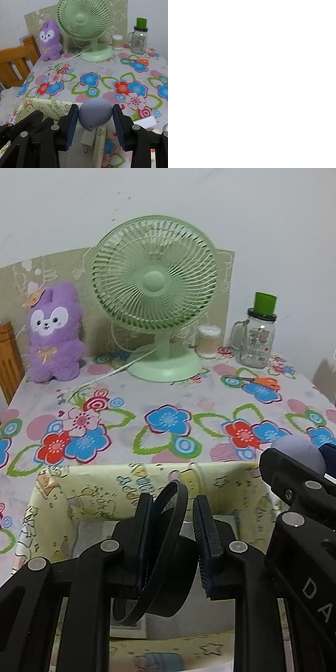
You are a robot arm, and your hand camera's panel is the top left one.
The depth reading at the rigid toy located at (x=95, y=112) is 11.5 cm.
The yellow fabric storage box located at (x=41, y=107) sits 23.9 cm from the camera.
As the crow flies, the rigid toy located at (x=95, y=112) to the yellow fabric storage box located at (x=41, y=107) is 17.2 cm.
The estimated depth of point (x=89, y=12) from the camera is 29.6 cm.
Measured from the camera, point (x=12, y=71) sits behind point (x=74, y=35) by 32.9 cm.
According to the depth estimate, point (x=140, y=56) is 45.9 cm from the camera.
